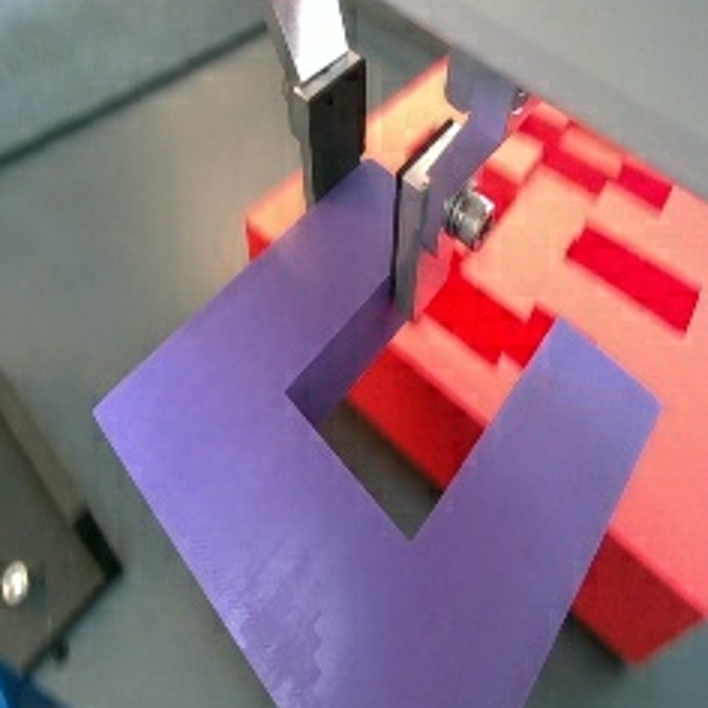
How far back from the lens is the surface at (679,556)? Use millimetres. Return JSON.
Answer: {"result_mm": 166}
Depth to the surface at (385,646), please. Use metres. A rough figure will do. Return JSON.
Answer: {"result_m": 0.10}
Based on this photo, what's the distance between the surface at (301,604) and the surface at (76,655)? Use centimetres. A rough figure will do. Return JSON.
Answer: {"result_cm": 14}
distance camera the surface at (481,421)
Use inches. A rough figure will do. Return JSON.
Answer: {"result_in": 7}
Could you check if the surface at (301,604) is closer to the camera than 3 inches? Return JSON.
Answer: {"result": false}
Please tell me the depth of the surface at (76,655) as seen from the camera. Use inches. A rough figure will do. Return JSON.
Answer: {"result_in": 7}
